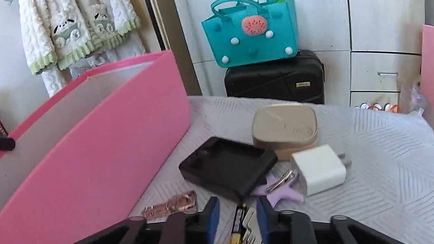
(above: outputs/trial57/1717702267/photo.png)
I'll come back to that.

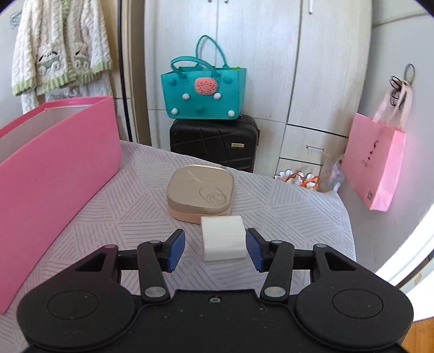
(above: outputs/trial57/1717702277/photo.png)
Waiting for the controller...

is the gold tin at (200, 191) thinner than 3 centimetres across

No

